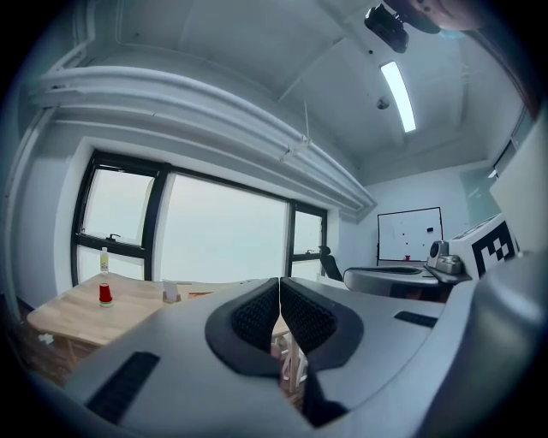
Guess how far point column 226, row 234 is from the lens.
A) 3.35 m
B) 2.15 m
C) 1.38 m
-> C)
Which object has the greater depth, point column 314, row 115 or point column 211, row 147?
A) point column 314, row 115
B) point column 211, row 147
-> A)
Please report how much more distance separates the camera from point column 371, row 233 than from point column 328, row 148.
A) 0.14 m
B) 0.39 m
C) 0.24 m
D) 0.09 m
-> B)
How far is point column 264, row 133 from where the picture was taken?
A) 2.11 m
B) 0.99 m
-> B)
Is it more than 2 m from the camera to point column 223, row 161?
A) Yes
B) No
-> B)
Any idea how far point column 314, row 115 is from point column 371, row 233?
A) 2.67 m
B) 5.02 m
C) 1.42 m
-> A)
